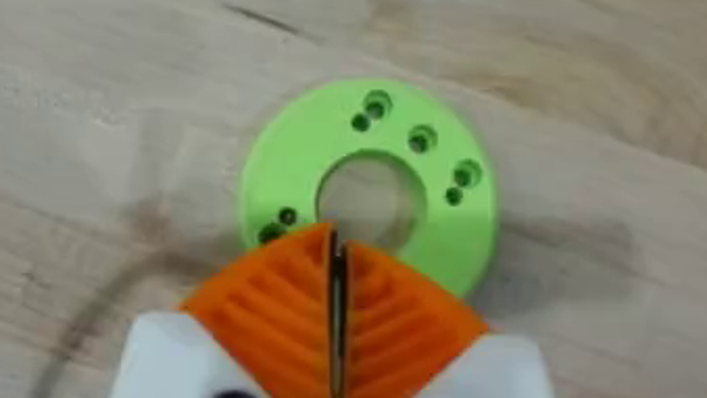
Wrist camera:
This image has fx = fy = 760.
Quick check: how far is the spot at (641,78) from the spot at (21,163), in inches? 8.9 inches
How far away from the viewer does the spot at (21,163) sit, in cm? 25.9 centimeters
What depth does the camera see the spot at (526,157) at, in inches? 11.1 inches
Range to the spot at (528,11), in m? 0.289 meters
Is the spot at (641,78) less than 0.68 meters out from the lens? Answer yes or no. yes
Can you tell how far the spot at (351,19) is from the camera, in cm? 28.0 centimeters
